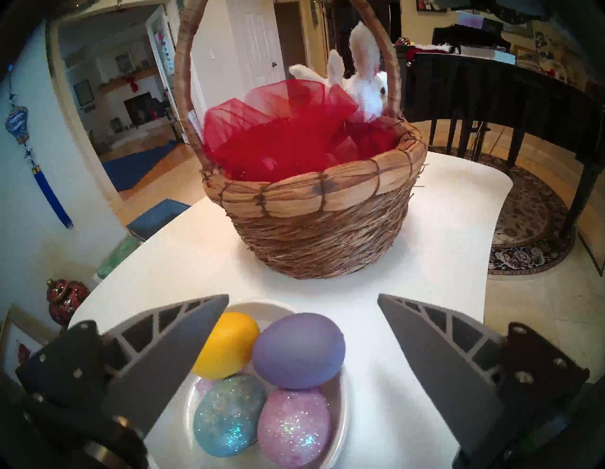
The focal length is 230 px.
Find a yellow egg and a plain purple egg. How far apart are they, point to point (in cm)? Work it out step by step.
Yellow egg: at (229, 344), depth ≈ 13.8 cm
Plain purple egg: at (300, 350), depth ≈ 11.4 cm
Gap across the image ≈ 4.6 cm
Depth gap = 13.8 − 11.4 = 2.4 cm
Total distance = √(gap across the image² + depth gap²) = √(4.6² + 2.4²) = 5.2 cm
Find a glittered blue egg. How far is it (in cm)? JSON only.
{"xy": [229, 413], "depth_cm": 11.8}
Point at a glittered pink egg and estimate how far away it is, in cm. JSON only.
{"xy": [292, 425], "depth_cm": 10.4}
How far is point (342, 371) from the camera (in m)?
0.131
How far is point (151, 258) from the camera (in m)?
0.315
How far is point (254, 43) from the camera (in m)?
2.543
